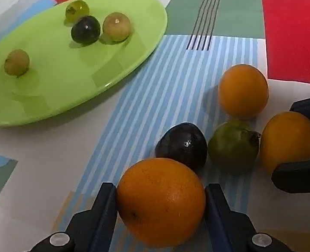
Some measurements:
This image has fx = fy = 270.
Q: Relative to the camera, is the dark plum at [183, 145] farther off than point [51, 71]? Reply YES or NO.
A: NO
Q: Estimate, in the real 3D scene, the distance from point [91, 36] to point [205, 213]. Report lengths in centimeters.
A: around 19.8 cm
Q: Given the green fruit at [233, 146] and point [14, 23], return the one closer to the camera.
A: the green fruit at [233, 146]
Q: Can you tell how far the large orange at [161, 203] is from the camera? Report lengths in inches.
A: around 3.9 in
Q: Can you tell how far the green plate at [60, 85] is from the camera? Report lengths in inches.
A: around 8.4 in
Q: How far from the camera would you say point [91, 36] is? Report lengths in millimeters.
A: around 240 mm
